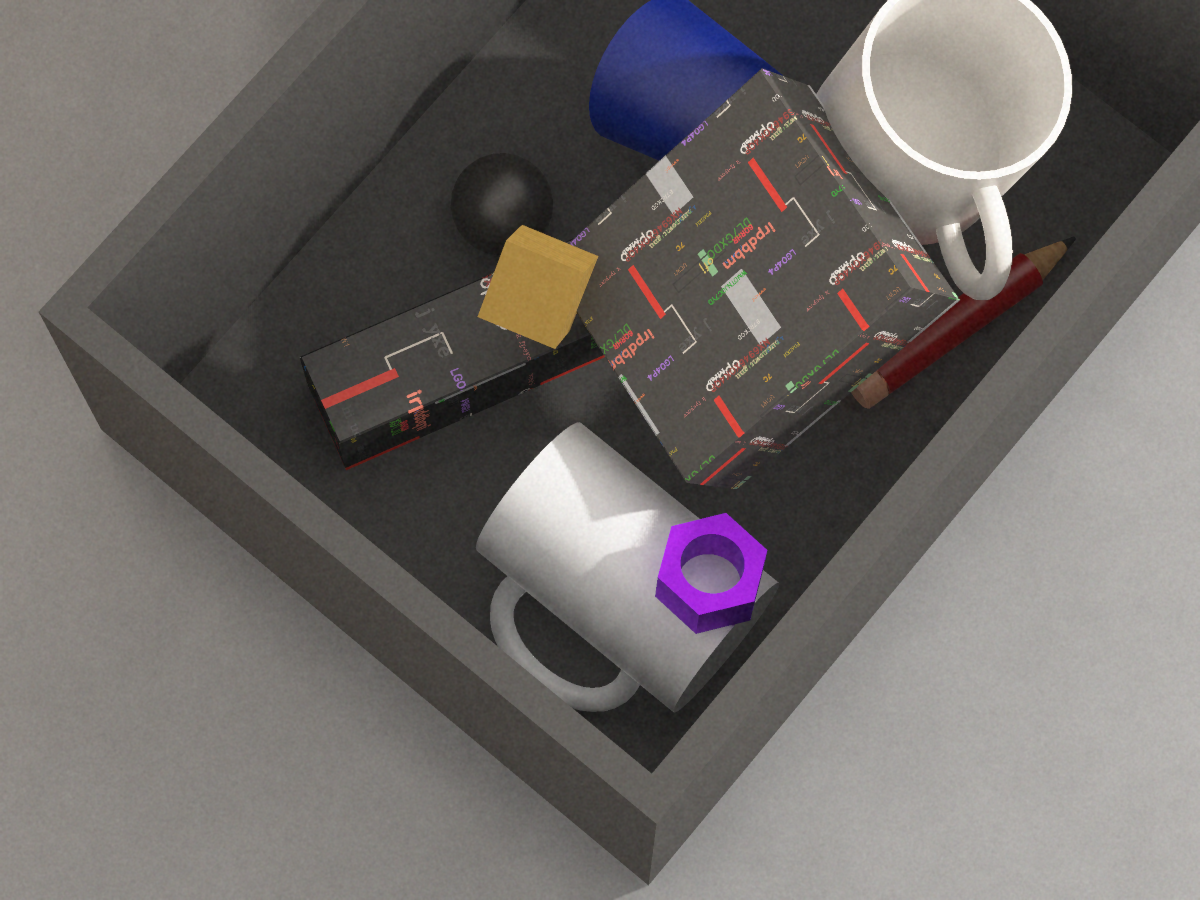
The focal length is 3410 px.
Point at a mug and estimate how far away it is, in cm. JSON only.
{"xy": [953, 115], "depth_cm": 138.9}
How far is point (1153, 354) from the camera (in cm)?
144.9
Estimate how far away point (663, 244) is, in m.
1.336
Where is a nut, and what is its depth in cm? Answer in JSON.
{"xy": [720, 544], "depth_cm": 133.5}
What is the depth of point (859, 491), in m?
1.431
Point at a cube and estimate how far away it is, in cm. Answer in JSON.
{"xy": [537, 286], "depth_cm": 132.4}
